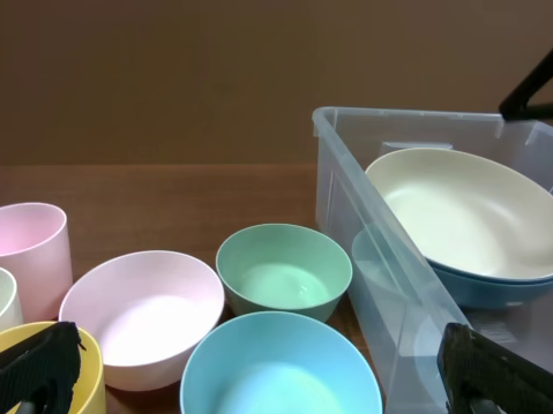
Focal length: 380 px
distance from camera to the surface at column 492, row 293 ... 30.7cm.
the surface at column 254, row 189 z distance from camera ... 54.4cm.
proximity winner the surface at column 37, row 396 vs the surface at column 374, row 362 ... The surface at column 37, row 396.
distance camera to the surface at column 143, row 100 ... 54.6cm.
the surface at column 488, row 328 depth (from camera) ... 33.8cm.
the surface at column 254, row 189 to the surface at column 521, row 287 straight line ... 34.4cm.
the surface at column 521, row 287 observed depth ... 29.9cm.
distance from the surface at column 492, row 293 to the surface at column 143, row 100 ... 49.6cm.
